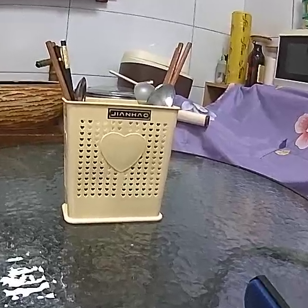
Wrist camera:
1. What's the z-distance of the cream-yellow perforated plastic utensil holder at <119, 159> from the camera? A rough figure will do. Answer in a sentence.
I'd estimate 16 inches.
2. Measure the width of the cream-yellow perforated plastic utensil holder at <119, 159> from the image. A rough figure will do. Tell me briefly.
5 inches, roughly.
